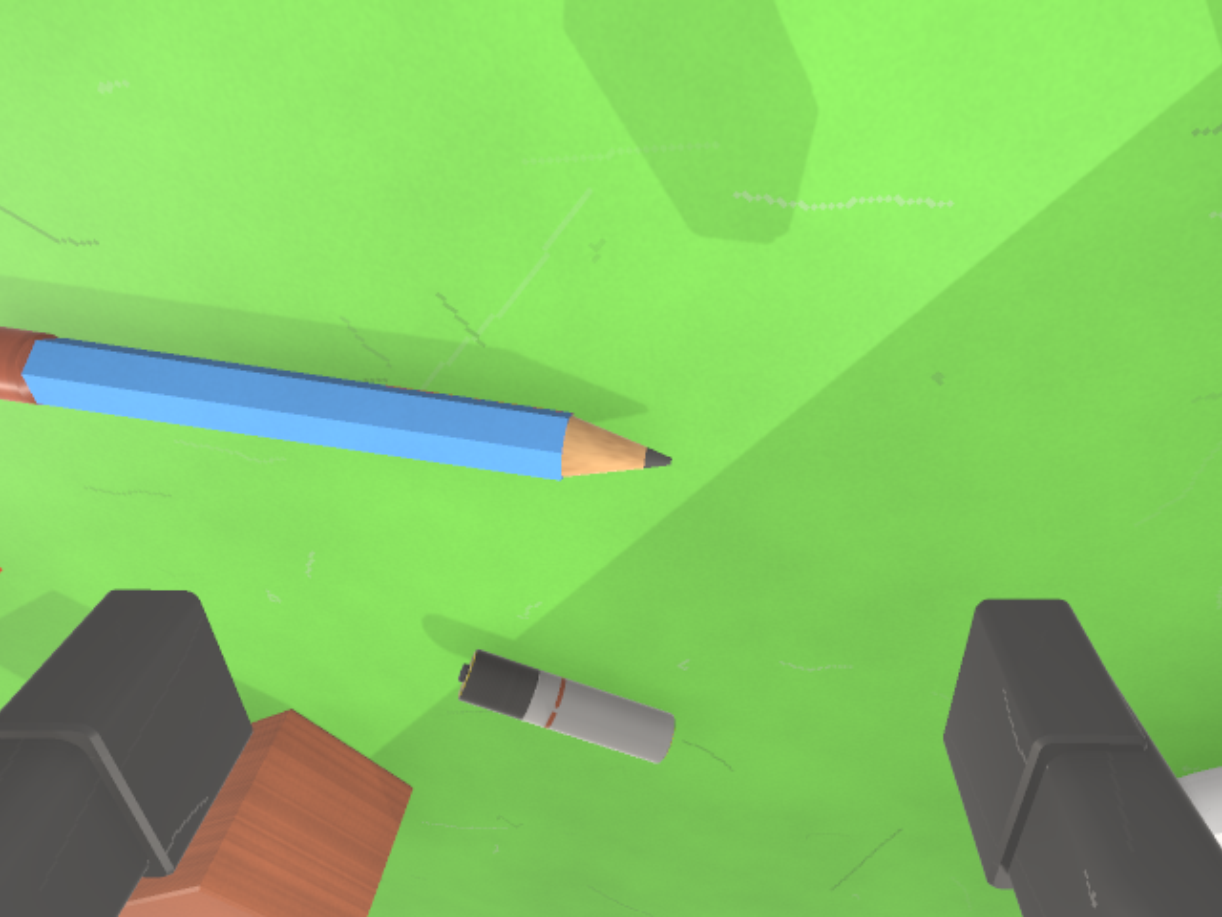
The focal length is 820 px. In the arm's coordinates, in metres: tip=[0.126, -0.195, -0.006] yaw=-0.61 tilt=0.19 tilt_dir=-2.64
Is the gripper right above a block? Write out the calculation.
Block: pixel (285, 833)
Spot straight below the gripper: (636, 460)
Offset right in the picture: about -0.079 m
Offset up in the picture: about -0.102 m
Picture right, in the arm's axes = (cos(yaw), sin(yaw)) = (cos(-0.61), sin(-0.61)) = (0.820, -0.573)
Picture up, in the arm's axes = (-sin(yaw), cos(yaw)) = (0.573, 0.820)
Move = offset right * picture right + offset up * picture up = -0.079 * (0.820, -0.573) + (-0.102) * (0.573, 0.820) = (-0.123, -0.038) m
Target = tip + move = (0.126, -0.195) + (-0.123, -0.038) = (0.003, -0.233) m
Distance to move = sqrt((-0.123)^2 + (-0.038)^2) = 0.129 m
Lined up (within 0.02 m)? 0.129 >= 0.02, so no
